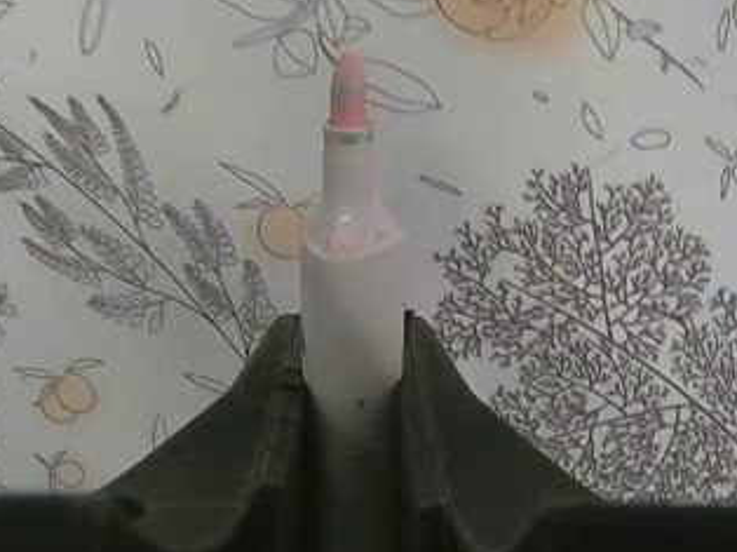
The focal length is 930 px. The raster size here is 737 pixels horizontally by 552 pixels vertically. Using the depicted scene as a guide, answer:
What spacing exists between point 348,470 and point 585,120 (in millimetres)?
94

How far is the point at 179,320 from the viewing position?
0.642 ft

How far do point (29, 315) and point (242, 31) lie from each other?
7.7cm

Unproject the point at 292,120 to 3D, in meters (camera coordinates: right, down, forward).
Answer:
(-0.015, -0.031, 0.180)

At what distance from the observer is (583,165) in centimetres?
18.1

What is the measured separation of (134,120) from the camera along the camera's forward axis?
0.18m

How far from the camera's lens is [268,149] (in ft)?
0.60

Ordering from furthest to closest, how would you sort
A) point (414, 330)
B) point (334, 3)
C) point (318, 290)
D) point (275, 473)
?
1. point (334, 3)
2. point (414, 330)
3. point (318, 290)
4. point (275, 473)

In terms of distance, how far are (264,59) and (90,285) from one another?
0.199 feet

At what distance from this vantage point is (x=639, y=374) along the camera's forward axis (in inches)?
7.70

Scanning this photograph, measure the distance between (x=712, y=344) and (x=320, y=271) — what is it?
115 millimetres

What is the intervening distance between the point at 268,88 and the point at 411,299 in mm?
52

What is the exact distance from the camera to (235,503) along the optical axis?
0.08m

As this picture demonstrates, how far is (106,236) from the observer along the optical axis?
0.19 m

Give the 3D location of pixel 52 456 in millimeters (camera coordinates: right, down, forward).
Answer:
(-71, 40, 208)

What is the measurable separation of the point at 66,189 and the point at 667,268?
0.404 ft

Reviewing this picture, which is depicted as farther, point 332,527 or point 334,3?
point 334,3

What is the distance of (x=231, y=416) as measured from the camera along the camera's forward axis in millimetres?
101

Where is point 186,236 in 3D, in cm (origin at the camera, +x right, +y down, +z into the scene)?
(-3.7, -0.8, 18.9)

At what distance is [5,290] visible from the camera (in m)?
0.20

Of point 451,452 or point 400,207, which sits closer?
point 451,452

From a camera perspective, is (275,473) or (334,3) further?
(334,3)

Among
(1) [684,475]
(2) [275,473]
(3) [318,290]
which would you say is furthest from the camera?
(1) [684,475]
